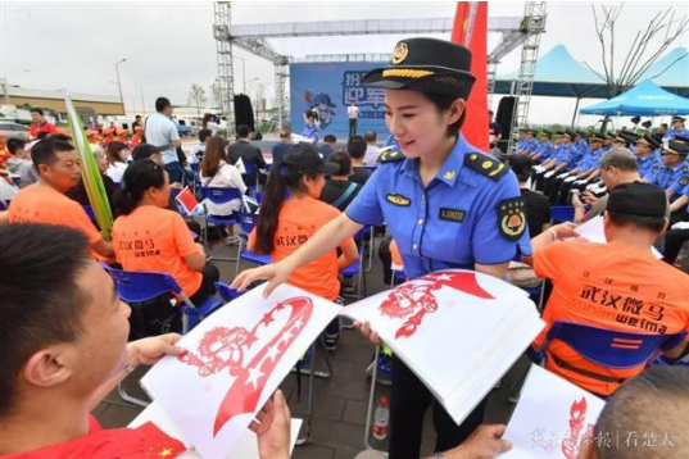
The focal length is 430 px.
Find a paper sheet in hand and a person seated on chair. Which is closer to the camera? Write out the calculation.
Paper sheet in hand: at (454, 331), depth ≈ 95.6 cm
Person seated on chair: at (612, 282), depth ≈ 143.8 cm
Comparison: 95.6 < 143.8
Answer: paper sheet in hand
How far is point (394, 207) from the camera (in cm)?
129.8
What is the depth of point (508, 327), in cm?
94.3
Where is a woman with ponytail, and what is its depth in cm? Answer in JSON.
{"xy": [300, 225], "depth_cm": 217.5}
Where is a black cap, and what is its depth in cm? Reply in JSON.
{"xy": [426, 68], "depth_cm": 106.4}
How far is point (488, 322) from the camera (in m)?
0.955
